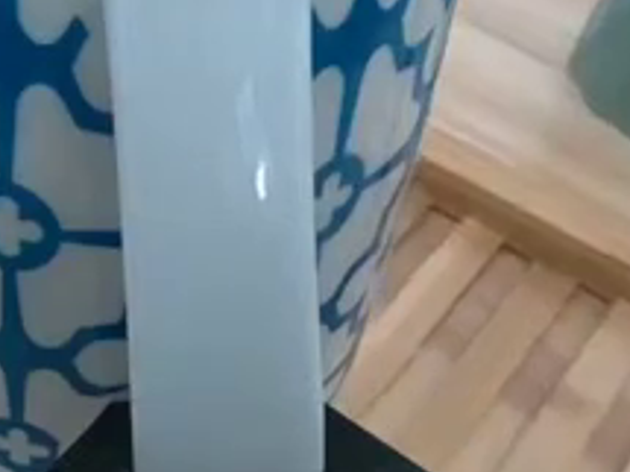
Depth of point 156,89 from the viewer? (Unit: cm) The camera is 7.6 cm from point 156,89.
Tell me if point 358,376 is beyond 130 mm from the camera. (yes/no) Yes.
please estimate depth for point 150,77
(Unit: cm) 7.5 cm, roughly.
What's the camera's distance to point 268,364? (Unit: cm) That's 8.0 cm.
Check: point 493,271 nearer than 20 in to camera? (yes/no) Yes.
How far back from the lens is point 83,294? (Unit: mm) Point 83,294 sits about 100 mm away.
